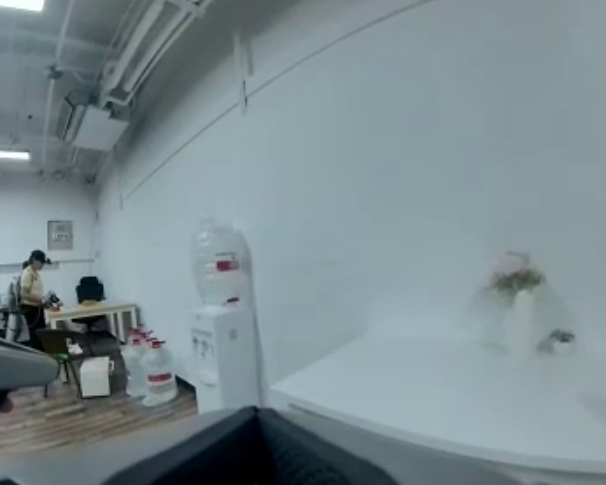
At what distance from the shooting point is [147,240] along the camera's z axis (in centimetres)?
248.2

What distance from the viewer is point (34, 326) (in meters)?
1.986

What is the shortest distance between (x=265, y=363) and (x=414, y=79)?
1.611 metres

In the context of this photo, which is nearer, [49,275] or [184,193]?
[184,193]

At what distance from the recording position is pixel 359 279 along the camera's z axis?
44.27 inches

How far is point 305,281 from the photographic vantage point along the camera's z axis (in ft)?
4.255

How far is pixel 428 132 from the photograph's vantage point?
975 mm

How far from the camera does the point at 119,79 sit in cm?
184.7

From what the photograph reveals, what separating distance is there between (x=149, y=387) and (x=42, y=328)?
180.6 centimetres

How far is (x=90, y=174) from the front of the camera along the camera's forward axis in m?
4.008

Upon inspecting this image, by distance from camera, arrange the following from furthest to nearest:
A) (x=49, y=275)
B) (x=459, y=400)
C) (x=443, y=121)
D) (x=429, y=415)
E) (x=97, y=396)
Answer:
(x=49, y=275), (x=97, y=396), (x=443, y=121), (x=459, y=400), (x=429, y=415)

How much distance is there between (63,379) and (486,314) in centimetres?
351.4

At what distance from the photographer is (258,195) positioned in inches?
59.92

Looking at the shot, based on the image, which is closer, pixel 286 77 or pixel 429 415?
pixel 429 415

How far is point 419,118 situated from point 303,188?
609 millimetres

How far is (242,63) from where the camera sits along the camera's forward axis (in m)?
1.648

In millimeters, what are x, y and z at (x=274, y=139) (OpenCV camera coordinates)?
(-153, -589, 1461)

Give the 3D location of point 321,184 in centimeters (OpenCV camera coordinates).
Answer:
(9.0, -27.6, 126.2)

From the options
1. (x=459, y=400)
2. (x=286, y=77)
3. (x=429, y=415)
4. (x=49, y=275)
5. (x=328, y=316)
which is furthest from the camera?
(x=49, y=275)

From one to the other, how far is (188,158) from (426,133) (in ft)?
5.847

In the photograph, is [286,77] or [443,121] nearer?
[443,121]

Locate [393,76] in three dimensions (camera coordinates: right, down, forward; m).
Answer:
(0.400, -0.721, 1.058)

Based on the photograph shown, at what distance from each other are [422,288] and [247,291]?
3.164ft
